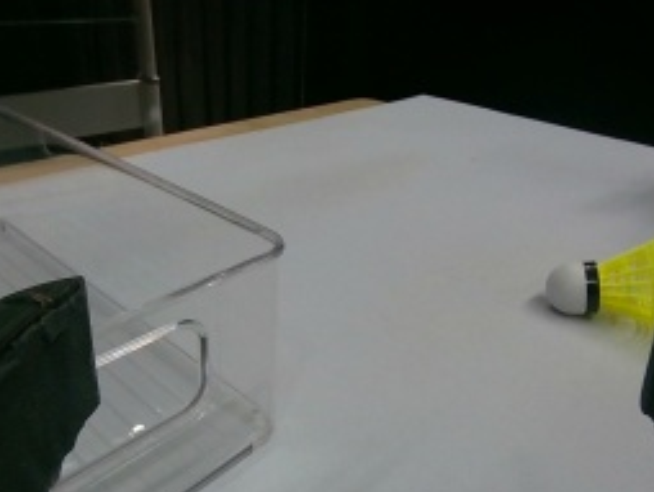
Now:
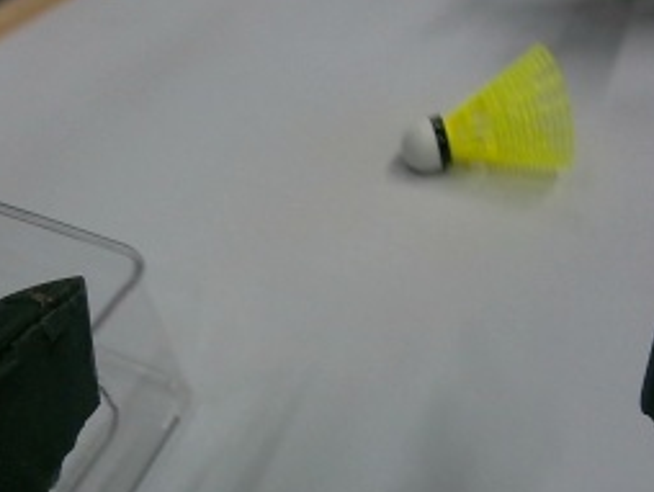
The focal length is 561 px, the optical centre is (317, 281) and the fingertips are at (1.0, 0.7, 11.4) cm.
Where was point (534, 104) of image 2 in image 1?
out of view
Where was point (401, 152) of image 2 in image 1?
[544, 290]
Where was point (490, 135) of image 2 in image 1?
[647, 285]
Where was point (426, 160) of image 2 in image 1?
[570, 300]
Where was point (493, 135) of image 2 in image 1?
[650, 285]
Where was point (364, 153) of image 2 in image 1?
[504, 286]
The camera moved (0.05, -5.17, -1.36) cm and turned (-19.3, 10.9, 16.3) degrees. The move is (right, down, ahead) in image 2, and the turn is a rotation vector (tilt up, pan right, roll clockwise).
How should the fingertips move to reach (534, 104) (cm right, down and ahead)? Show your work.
In image 1: out of view, so can't triangulate
Depth ≈ 28.2 cm
Right of the camera = (x - centre x) · depth / focal length = (534 - 317) · 28.2 / 561 = 10.9 cm
Down from the camera = (y - centre y) · depth / focal length = (104 - 281) · 28.2 / 561 = -8.9 cm
From the fingertips = (right, down, depth) - fingertips = (10.9, -8.9, 28.2) - (1.0, 0.7, 11.4) = (9.9, -9.6, 16.8) cm
Between the fingers? no
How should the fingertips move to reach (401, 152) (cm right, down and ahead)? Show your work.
In image 1: (544, 290)
Lens distortion: small
Corrected for the turn = (544, 290) rotated by (19.3, -10.9, -16.3) degrees = (405, 50)
Parallax in y = 50 - 152 = -102 px
Pixels from centre = 50 - 281 = -231 px
Depth = (focal length · move down - pixels from centre · move ahead) / parallax = (561 · (-5.17) - (-231) · (-1.36)) / (-102) = (-2900.37 - 314.16) / (-102) = -3214.53 / (-102) = 31.5 cm
Right of the camera = (x - centre x) · depth / focal length = (401 - 317) · 31.5 / 561 = 4.7 cm
Down from the camera = (y - centre y) · depth / focal length = (152 - 281) · 31.5 / 561 = -7.2 cm
From the fingertips = (right, down, depth) - fingertips = (4.7, -7.2, 31.5) - (1.0, 0.7, 11.4) = (3.7, -7.9, 20.1) cm
Between the fingers? no
